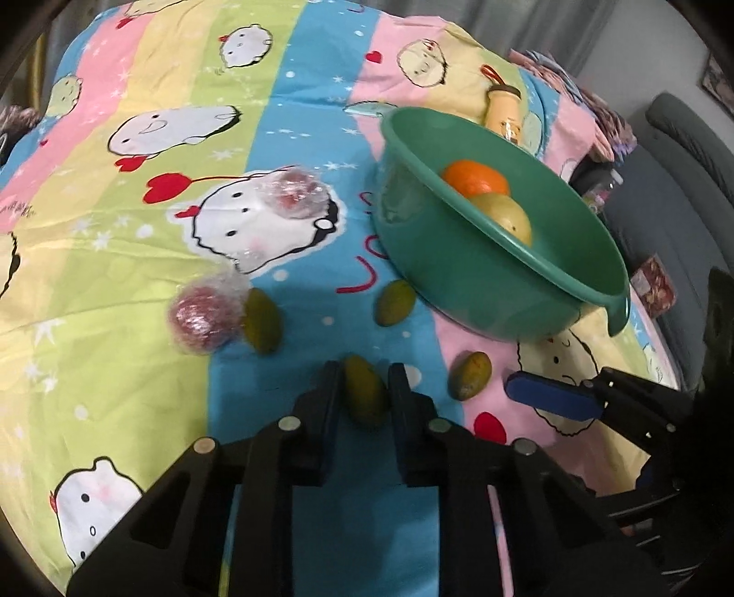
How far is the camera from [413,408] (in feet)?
0.28

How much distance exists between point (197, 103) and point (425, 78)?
13.66 inches

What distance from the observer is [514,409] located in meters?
0.14

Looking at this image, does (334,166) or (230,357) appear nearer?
(230,357)

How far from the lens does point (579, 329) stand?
0.655ft

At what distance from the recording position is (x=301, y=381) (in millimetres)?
117

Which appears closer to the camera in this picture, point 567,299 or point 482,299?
point 567,299

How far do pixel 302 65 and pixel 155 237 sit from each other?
0.35 metres

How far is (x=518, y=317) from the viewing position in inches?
4.98

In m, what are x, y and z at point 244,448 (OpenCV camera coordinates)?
(-0.037, 0.044, 0.069)

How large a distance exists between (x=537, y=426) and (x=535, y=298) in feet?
0.27

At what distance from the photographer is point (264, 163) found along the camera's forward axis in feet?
0.67

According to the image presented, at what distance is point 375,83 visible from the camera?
1.095ft

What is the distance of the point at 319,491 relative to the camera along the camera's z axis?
91mm

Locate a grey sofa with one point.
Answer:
(679, 152)

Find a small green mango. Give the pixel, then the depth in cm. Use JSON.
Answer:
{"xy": [366, 391], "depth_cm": 10.9}

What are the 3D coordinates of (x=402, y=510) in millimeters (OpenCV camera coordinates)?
(14, 88, 93)

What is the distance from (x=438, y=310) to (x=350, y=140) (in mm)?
212

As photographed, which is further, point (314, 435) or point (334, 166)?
point (334, 166)
